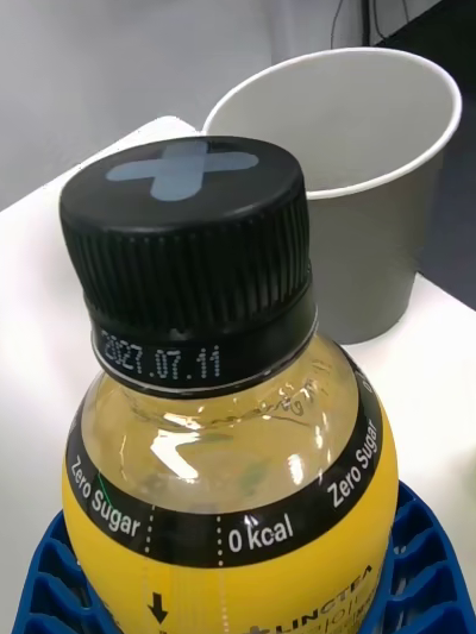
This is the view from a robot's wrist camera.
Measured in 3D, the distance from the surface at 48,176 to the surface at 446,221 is 1.38 m.
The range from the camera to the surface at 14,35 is 1.37 m.
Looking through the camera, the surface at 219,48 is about 1.76 m away.
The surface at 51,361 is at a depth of 0.60 m.
